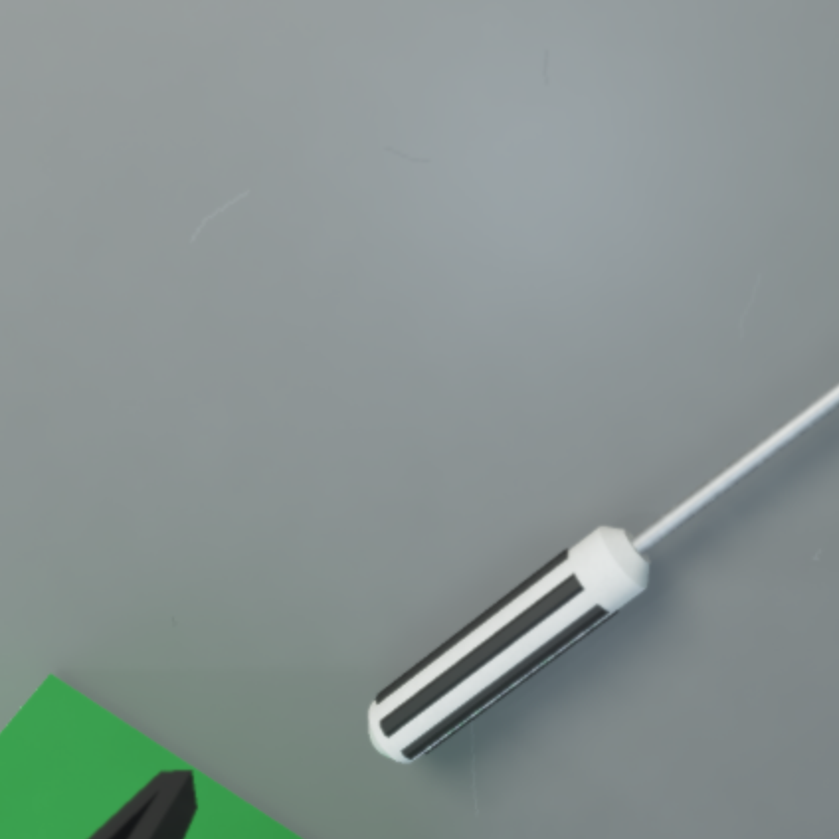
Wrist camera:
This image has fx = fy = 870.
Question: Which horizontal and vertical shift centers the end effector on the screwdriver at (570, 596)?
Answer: Right 0.6 centimeters and up 0.3 centimeters.

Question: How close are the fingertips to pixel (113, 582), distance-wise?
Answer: 9.4 centimeters.

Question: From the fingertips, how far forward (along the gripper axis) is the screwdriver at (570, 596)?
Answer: 4.0 centimeters.

